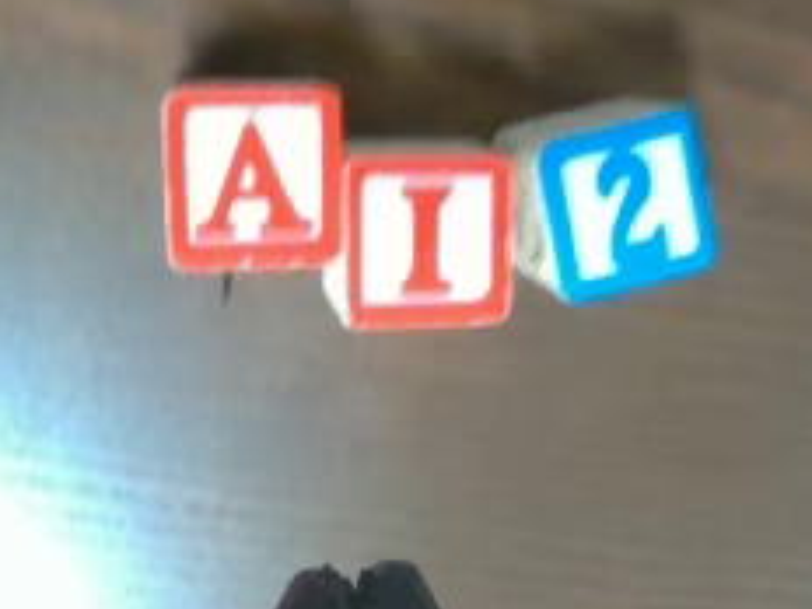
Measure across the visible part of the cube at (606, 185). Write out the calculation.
True size ≈ 3.3 cm
Endpoints: (592, 110), (626, 292)
Size in the image = √((626 - 592)² + (292 - 110)²) = 185 px
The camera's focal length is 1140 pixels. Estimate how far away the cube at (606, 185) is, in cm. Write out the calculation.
Depth = focal length · true size / size in the image = 1140 · 3.3 / 185 = 20.3 cm
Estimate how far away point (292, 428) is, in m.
0.232
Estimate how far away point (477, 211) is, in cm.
19.8
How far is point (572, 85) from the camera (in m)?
0.228
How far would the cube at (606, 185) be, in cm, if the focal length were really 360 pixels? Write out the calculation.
Depth = focal length · true size / size in the image = 360 · 3.3 / 185 = 6.4 cm
